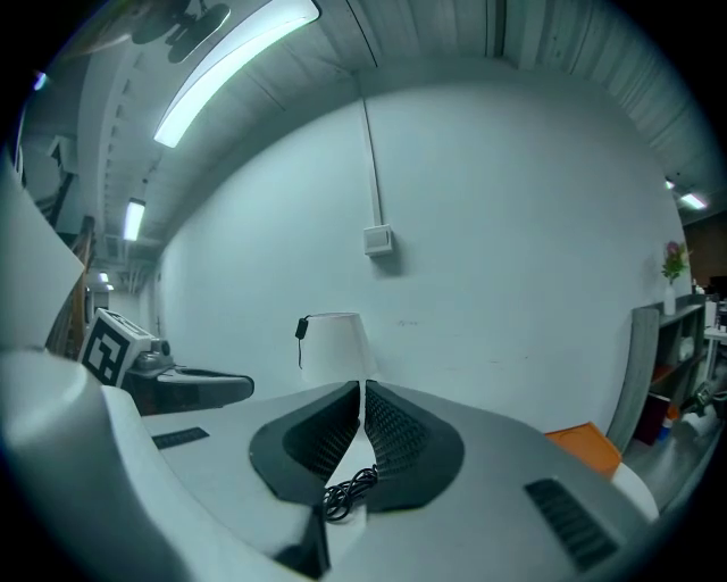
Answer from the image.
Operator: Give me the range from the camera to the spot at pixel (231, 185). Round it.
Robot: about 37 in
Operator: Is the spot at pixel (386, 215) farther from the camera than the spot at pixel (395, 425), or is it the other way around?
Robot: the spot at pixel (386, 215)
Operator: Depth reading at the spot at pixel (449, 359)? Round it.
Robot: about 19 in
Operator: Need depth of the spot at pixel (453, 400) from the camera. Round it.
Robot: about 18 in
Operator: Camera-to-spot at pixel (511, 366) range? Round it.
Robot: about 16 in
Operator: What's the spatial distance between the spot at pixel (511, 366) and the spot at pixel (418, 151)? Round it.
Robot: about 31 in
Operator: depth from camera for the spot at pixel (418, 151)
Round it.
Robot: about 20 in
